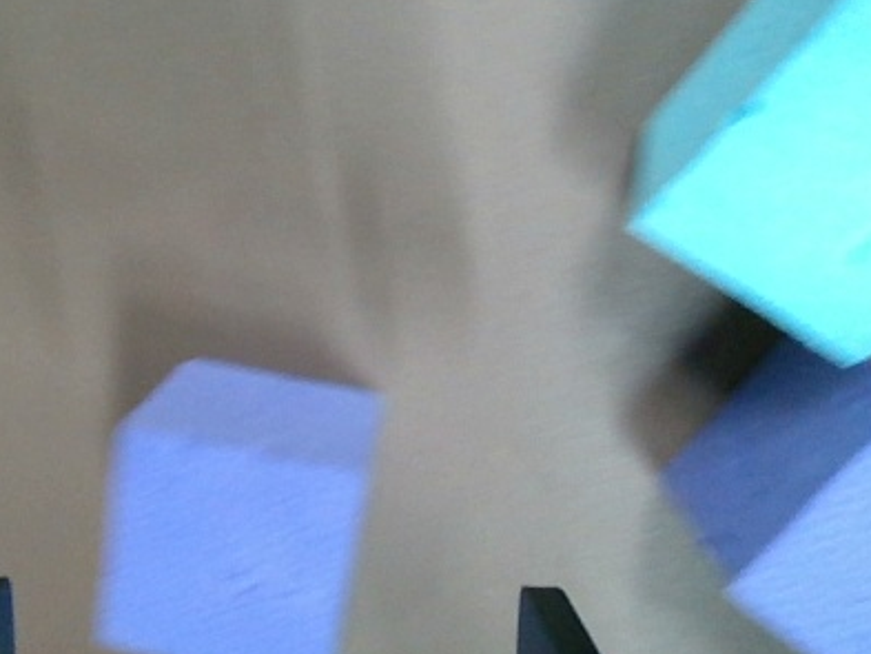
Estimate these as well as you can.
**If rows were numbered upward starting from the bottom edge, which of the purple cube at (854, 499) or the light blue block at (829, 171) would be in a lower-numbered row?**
the purple cube

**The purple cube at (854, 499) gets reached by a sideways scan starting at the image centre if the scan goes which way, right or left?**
right

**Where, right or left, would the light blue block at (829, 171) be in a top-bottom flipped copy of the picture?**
right

